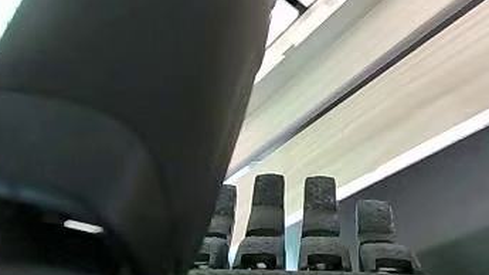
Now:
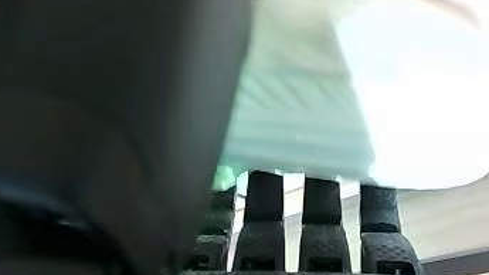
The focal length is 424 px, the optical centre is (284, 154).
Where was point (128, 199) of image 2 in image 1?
on the gripper
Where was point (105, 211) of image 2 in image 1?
on the gripper
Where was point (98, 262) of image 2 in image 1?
on the gripper
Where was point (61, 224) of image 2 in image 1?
on the gripper
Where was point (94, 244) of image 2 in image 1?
on the gripper
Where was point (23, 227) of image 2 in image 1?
on the gripper
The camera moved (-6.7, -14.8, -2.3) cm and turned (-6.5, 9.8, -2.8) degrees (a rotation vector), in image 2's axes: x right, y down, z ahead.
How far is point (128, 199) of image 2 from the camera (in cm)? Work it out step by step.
In image 1: it moves with the camera, so can't triangulate
Depth by eye ≈ 5.6 cm
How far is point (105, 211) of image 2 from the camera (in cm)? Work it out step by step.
In image 1: it moves with the camera, so can't triangulate
Depth by eye ≈ 5.3 cm
